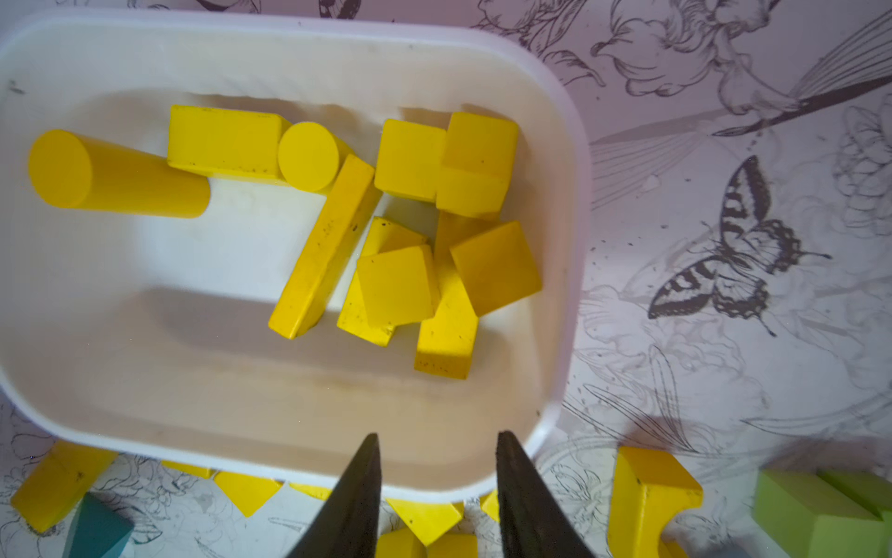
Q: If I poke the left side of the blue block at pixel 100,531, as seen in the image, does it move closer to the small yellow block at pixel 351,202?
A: yes
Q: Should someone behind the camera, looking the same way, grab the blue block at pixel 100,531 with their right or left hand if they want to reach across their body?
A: right
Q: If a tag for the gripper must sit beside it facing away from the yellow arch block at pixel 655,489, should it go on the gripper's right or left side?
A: left
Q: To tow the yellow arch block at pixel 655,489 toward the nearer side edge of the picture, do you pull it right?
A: yes
